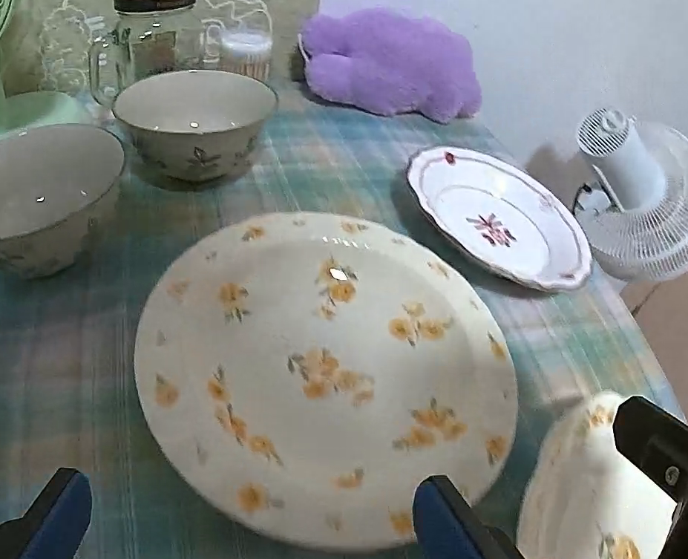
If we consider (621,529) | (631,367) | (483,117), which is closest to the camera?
(621,529)

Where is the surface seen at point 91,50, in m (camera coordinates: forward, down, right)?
(0.327, -0.216, -0.209)

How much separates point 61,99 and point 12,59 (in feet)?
0.32

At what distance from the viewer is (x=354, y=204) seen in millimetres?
370

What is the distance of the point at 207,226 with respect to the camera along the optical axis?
317 millimetres

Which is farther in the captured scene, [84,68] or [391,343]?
[84,68]

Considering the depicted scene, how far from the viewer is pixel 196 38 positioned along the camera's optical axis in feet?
1.15

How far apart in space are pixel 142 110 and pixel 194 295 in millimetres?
187

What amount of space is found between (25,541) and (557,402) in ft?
1.00

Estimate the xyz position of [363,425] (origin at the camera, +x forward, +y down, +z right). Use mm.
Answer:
(231, 75, 12)

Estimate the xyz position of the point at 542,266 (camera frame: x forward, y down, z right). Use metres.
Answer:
(0.369, -0.016, 0.172)

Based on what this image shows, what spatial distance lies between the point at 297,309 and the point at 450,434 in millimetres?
116

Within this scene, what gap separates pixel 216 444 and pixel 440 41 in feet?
1.63

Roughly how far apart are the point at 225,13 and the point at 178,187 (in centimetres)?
25.6

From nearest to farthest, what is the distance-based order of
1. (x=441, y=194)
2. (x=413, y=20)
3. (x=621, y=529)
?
(x=621, y=529)
(x=441, y=194)
(x=413, y=20)

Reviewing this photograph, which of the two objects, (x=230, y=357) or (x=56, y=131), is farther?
(x=56, y=131)

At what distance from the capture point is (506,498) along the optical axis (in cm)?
22.7

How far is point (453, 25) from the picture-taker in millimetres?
542

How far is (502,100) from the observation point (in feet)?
2.17

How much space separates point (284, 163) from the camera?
39.3 centimetres

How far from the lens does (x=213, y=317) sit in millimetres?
239

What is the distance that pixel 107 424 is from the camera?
0.662 feet
